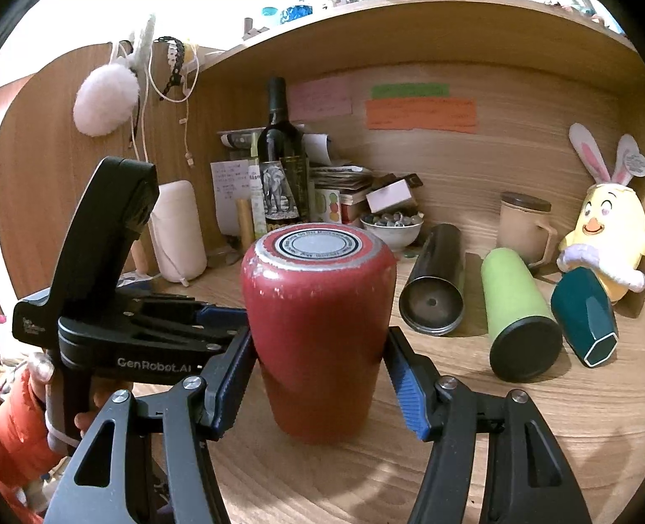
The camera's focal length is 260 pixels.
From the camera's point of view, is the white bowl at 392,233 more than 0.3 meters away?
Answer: yes
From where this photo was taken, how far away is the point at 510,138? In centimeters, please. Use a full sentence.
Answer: The estimated depth of the point at 510,138 from the camera is 31.1 centimeters.
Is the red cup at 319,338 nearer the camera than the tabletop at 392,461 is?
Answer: yes
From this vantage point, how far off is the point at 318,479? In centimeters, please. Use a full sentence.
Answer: The camera sees the point at 318,479 at a depth of 11.2 centimeters.
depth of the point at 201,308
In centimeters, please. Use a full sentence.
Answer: From where the picture was taken, the point at 201,308 is about 17.9 centimeters away.
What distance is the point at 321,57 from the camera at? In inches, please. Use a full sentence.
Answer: From the viewpoint of this photo, the point at 321,57 is 12.9 inches away.
